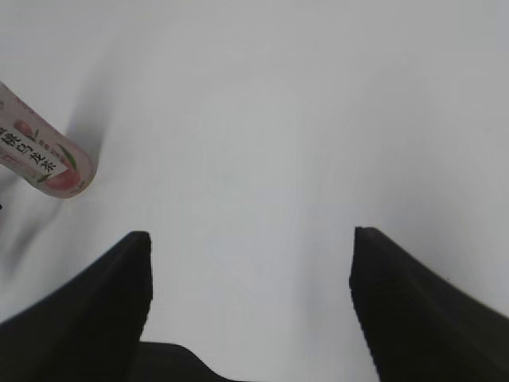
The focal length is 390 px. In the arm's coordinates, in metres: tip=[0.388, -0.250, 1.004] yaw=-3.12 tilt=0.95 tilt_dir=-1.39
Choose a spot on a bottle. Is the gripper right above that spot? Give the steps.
Bottle: pixel (36, 151)
Where the gripper would land: (309, 340)
Error right in the picture ~ -0.240 m
Error up in the picture ~ 0.170 m
Picture right, in the arm's axes = (cos(yaw), sin(yaw)) = (cos(-3.12), sin(-3.12)) = (-1.000, -0.022)
Picture up, in the arm's axes = (-sin(yaw), cos(yaw)) = (0.022, -1.000)
Move = error right * picture right + error up * picture up = -0.240 * (-1.000, -0.022) + 0.170 * (0.022, -1.000) = (0.244, -0.165) m
Target = tip + move = (0.388, -0.250) + (0.244, -0.165) = (0.632, -0.415) m
Distance to move = sqrt(0.244**2 + (-0.165)**2) = 0.295 m
Lined up (within 0.02 m)? 0.295 >= 0.02, so no
